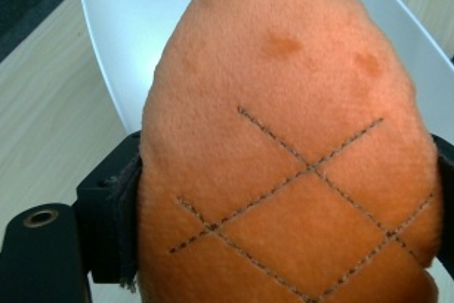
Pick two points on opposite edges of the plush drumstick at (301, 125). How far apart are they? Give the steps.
Physical size ≈ 6.2 cm
Edge pixels: (142, 125), (423, 125)
Size in pixels = 423 − 142 = 281 px
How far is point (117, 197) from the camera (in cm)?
6.6
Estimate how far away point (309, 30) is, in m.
0.07
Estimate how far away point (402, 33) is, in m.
0.22
